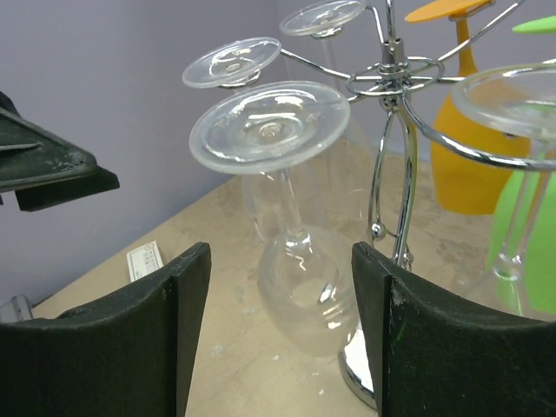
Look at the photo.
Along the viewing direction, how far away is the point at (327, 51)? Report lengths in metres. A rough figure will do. 0.75 m
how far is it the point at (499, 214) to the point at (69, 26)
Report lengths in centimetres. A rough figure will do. 65 cm
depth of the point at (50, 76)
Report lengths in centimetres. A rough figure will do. 54 cm
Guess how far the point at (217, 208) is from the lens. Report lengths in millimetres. 715 mm
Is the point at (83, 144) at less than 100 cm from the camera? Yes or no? Yes
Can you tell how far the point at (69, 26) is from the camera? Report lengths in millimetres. 541 mm
